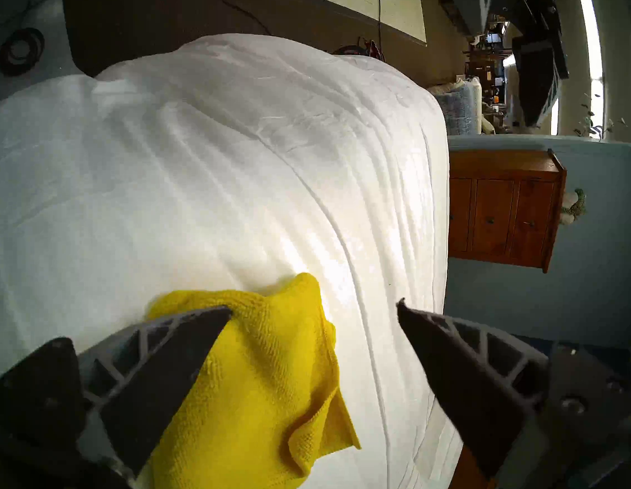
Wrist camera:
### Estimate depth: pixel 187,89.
256 mm

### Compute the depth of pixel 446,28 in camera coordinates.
4289 mm

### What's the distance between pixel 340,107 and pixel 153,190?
245 mm

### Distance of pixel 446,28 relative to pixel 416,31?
2229 mm

